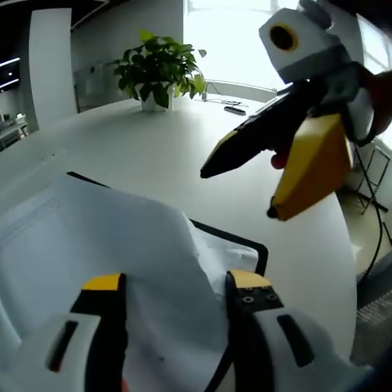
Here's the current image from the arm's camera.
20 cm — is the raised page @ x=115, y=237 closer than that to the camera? yes
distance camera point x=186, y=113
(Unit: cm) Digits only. 59.4
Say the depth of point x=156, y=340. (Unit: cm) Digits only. 7.8
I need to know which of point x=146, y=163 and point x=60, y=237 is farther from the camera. point x=146, y=163
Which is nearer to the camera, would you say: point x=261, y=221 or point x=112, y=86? point x=261, y=221
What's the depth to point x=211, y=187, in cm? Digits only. 22.8
